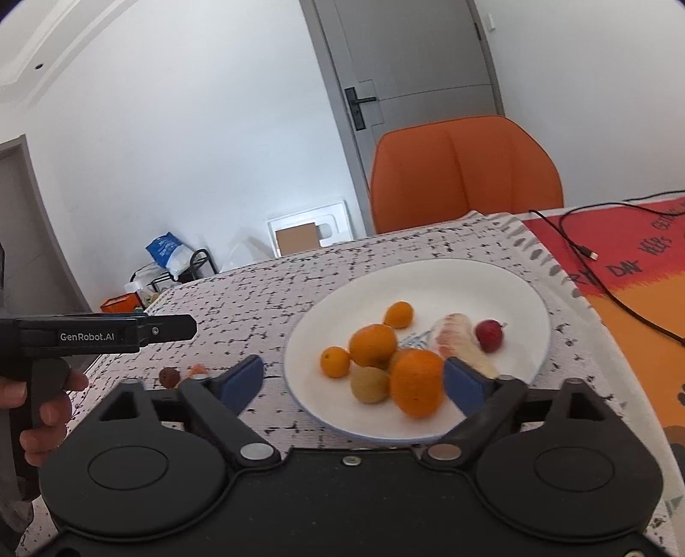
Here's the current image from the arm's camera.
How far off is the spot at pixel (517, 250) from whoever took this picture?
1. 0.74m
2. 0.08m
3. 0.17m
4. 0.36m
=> 4
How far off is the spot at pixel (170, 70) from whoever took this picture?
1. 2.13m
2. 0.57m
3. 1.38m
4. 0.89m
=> 3
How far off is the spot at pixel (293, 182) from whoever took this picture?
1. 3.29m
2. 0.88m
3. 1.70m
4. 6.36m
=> 3
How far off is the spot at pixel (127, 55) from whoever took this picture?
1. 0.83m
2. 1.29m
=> 2
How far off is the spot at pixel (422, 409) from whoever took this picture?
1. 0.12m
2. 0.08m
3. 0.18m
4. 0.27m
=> 3
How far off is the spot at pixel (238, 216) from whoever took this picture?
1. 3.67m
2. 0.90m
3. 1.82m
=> 3
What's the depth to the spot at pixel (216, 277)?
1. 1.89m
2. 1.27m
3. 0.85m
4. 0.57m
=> 4
